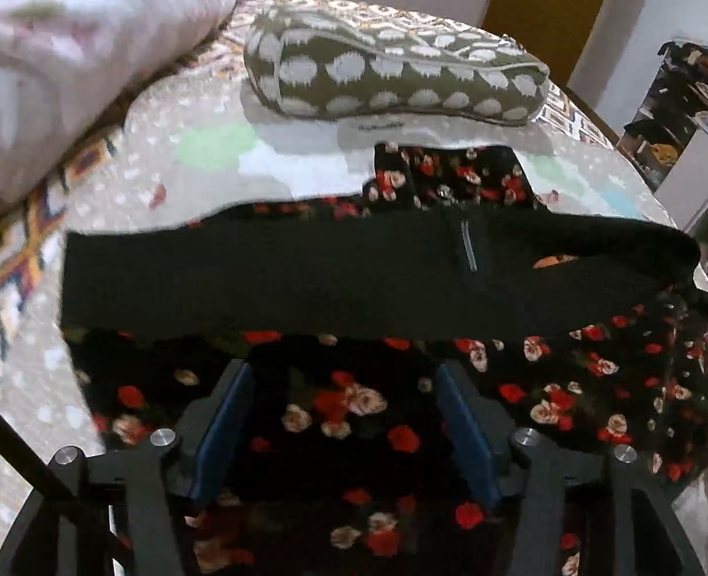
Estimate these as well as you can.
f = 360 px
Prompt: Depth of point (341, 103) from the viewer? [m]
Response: Roughly 0.346 m.

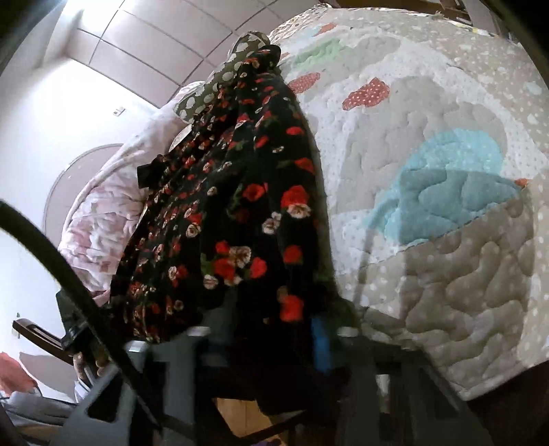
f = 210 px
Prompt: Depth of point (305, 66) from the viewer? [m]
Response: Roughly 0.230 m.

